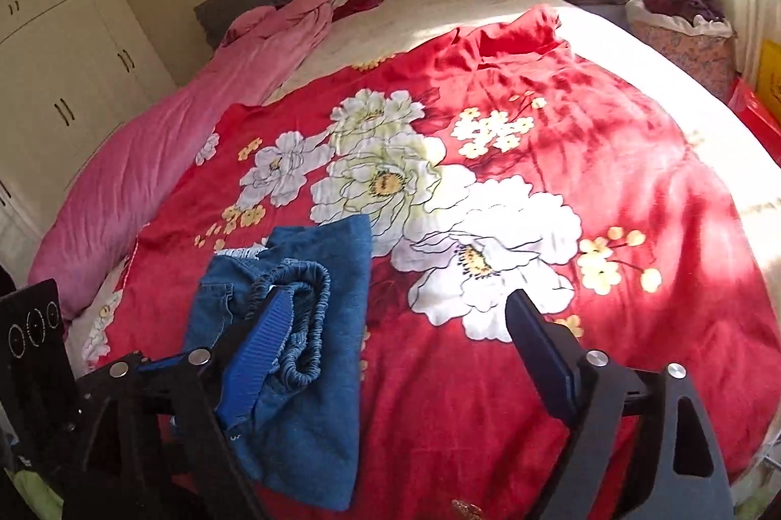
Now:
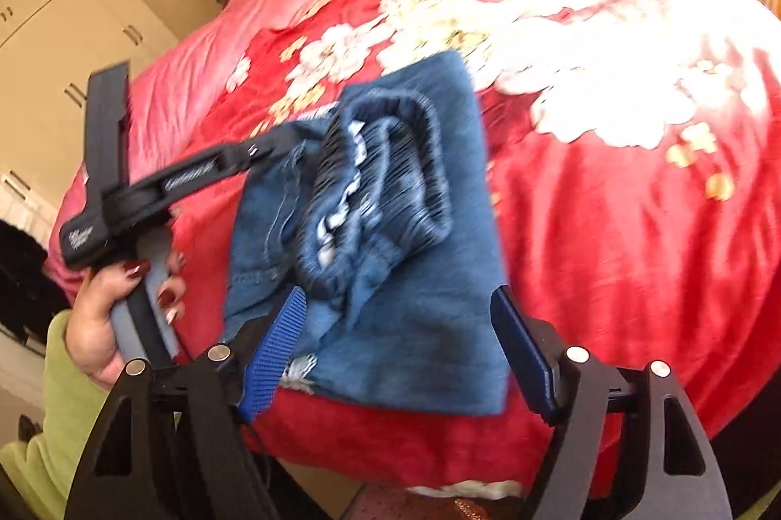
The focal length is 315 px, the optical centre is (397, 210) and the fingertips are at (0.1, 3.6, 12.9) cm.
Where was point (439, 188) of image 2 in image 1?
[315, 343]
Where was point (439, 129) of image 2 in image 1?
[328, 299]
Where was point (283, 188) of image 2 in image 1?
[221, 320]
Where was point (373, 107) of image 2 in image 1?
[286, 275]
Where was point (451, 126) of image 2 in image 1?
[337, 304]
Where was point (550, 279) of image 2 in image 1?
[388, 440]
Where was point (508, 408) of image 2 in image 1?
[352, 507]
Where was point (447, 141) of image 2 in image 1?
[330, 318]
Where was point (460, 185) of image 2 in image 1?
[331, 357]
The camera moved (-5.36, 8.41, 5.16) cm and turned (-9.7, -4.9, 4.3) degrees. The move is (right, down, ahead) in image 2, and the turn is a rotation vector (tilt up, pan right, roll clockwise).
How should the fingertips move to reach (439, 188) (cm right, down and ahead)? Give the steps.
In image 1: (315, 343)
Lens distortion: too large to triangulate
Estimated depth ~ 16.4 cm
Right of the camera = (x - centre x) * depth / focal length = (439 - 397) * 16.4 / 315 = 2.2 cm
Down from the camera = (y - centre y) * depth / focal length = (188 - 210) * 16.4 / 315 = -1.1 cm
Offset = (right, down, depth) - fingertips = (2.2, -1.1, 16.4) - (0.1, 3.6, 12.9) = (2.1, -4.7, 3.5) cm
Is that point where the fingertips would close? no
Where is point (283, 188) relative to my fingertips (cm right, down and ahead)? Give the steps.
In image 1: (221, 320)
Lens distortion: too large to triangulate
Estimated depth ~ 20.4 cm
Right of the camera ~ -7.7 cm
Down from the camera ~ -1.5 cm
Offset = (right, down, depth) - fingertips = (-7.7, -1.5, 20.4) - (0.1, 3.6, 12.9) = (-7.8, -5.1, 7.5) cm
Is that point where the fingertips would close? no
